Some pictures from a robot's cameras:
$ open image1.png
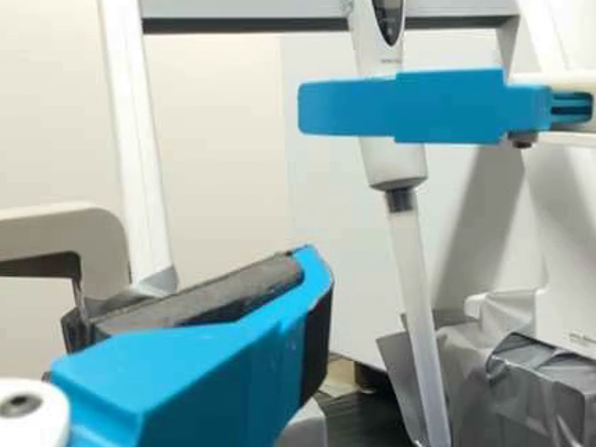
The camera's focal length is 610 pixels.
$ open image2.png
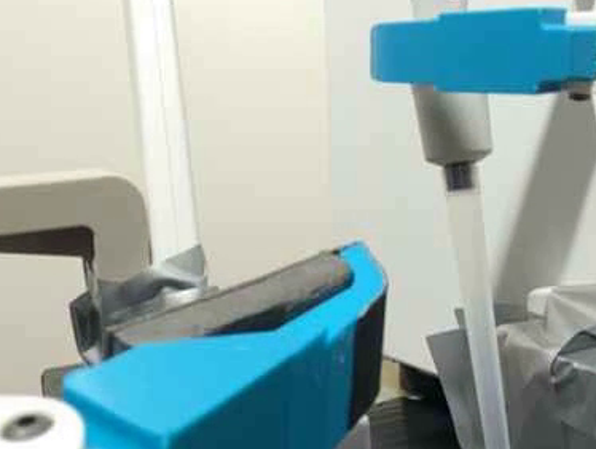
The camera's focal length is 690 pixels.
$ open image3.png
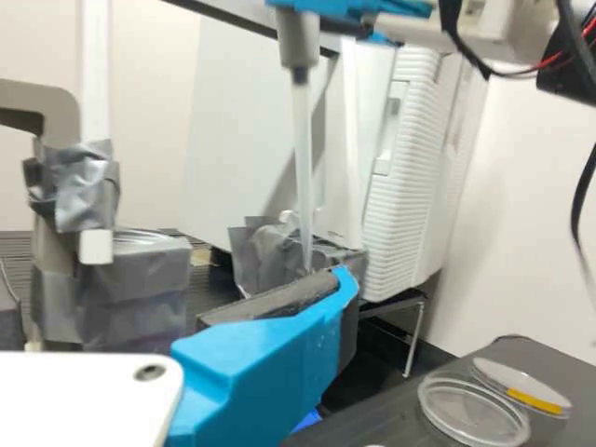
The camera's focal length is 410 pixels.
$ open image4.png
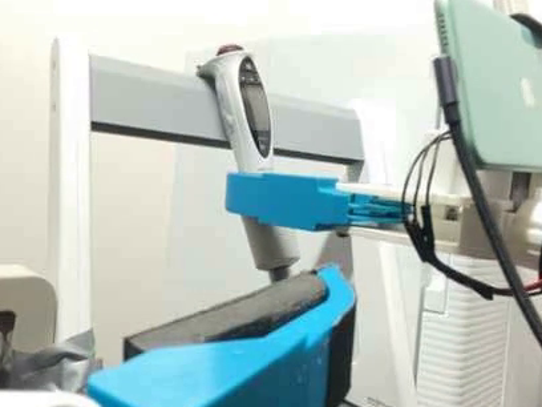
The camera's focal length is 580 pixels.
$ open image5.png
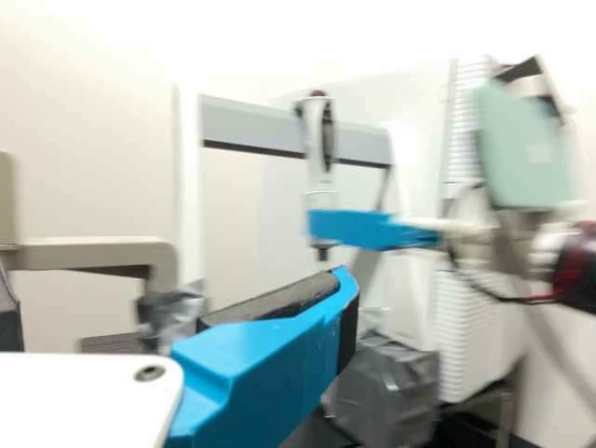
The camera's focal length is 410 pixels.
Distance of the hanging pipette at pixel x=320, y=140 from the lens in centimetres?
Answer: 43.1 centimetres.
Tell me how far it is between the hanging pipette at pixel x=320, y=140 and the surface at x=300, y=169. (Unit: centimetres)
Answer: 24.8 centimetres.
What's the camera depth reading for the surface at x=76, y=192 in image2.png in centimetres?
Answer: 27.4 centimetres.
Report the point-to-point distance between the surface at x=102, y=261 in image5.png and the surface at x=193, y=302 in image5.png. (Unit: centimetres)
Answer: 7.8 centimetres.
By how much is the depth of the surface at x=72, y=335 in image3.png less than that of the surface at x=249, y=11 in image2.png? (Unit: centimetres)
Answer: 52.9 centimetres.
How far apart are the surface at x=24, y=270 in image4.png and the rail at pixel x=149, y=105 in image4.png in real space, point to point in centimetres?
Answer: 14.5 centimetres.
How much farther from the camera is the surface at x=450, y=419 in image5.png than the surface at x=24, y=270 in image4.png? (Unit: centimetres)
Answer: 42.4 centimetres.
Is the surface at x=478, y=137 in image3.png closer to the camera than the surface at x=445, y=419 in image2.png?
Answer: No.
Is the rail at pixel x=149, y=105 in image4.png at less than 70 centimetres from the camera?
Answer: Yes.
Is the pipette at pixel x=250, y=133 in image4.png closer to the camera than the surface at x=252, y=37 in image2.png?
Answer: Yes.
